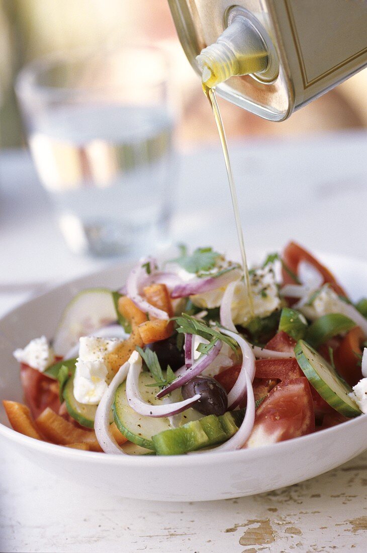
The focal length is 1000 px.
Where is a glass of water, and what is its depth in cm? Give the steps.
Position in the image: (102, 145)
Endpoints: (85, 54), (123, 253)
Size in pixels = √((123 - 85)² + (253 - 54)²) = 203 px
True size ≈ 11.6 cm
Distance = focal length · true size / size in pixels = 1000 · 11.6 / 203 = 57.1 cm
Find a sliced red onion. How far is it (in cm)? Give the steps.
Position in the image: (105, 412)
Endpoints: (103, 450), (134, 352)
Size in pixels = √((134 - 103)² + (450 - 352)²) = 103 px
True size ≈ 3.6 cm
Distance = focal length · true size / size in pixels = 1000 · 3.6 / 103 = 35.0 cm
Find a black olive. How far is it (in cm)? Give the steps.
Position in the image: (207, 395)
Endpoints: (187, 382), (226, 408)
Size in pixels = √((226 - 187)² + (408 - 382)²) = 47 px
True size ≈ 1.6 cm
Distance = focal length · true size / size in pixels = 1000 · 1.6 / 47 = 34.0 cm
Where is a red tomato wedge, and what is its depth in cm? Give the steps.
Position in the image: (283, 414)
Endpoints: (250, 447), (309, 384)
Size in pixels = √((309 - 250)² + (447 - 384)²) = 86 px
True size ≈ 2.9 cm
Distance = focal length · true size / size in pixels = 1000 · 2.9 / 86 = 33.7 cm
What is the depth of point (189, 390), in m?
0.347
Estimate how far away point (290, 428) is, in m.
0.327
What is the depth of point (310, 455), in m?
0.316
